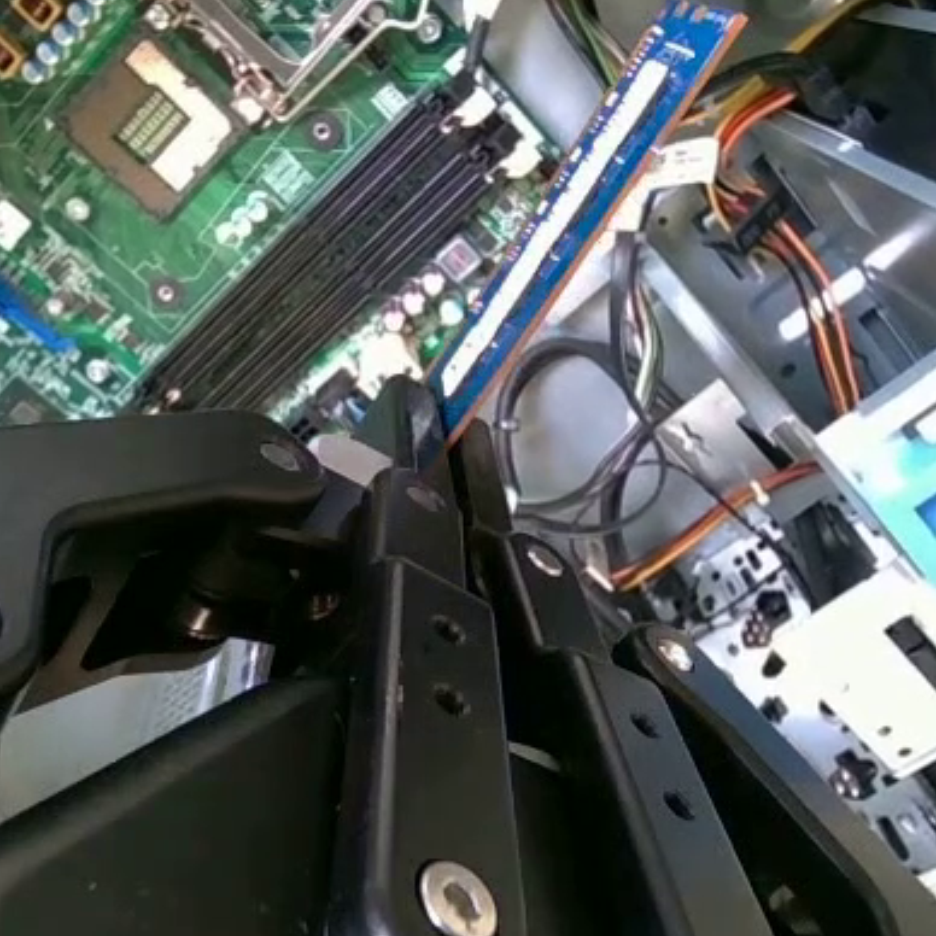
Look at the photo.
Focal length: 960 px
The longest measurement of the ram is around 7.0 centimetres.
